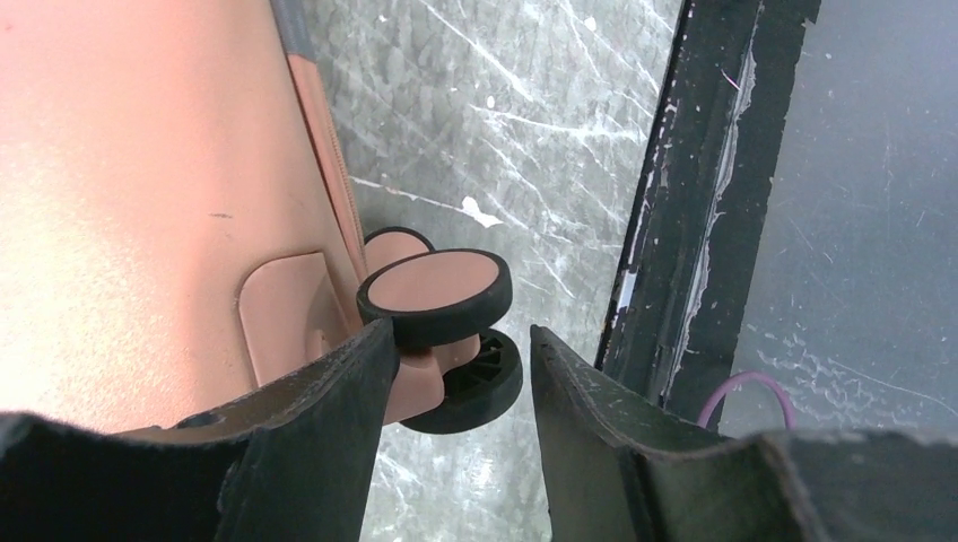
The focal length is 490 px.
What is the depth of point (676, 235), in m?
0.401
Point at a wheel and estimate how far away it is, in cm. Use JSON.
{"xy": [484, 384], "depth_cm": 17.2}
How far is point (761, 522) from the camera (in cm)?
3.4
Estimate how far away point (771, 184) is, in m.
0.420
